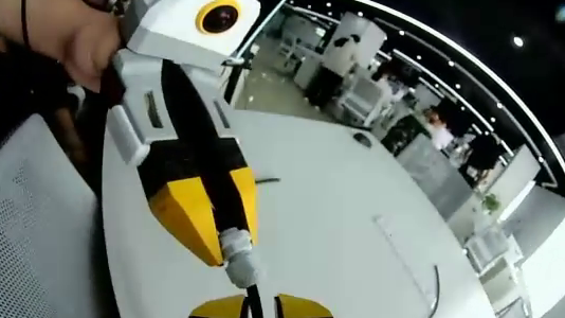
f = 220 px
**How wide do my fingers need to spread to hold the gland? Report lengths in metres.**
0.014 metres

